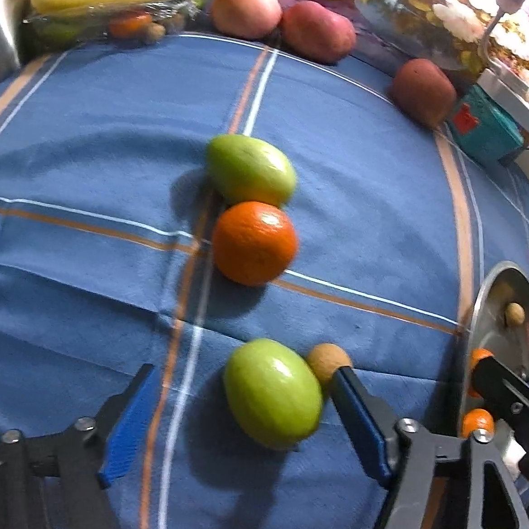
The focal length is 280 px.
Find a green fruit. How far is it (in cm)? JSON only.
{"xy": [272, 393], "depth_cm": 10.0}
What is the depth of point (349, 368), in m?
0.108
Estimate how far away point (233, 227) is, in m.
0.115
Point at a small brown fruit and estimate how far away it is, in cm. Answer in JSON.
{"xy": [328, 362], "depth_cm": 12.3}
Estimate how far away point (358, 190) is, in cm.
16.9
